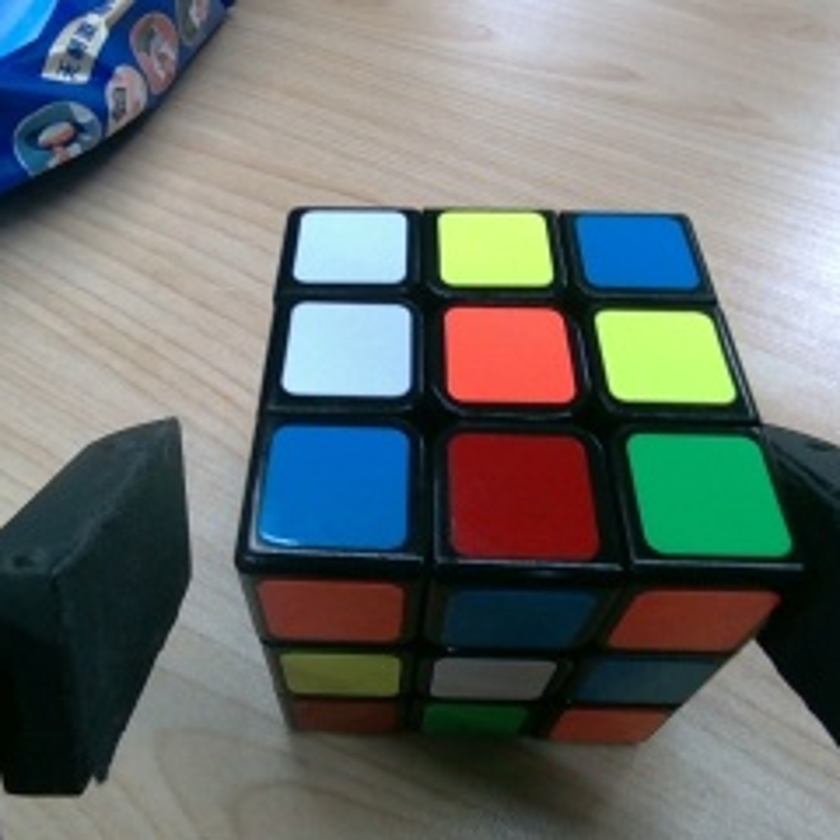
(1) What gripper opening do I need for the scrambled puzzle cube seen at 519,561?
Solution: Looks like 4.9 cm.
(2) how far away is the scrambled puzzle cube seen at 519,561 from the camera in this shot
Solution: The depth is 6.6 cm.
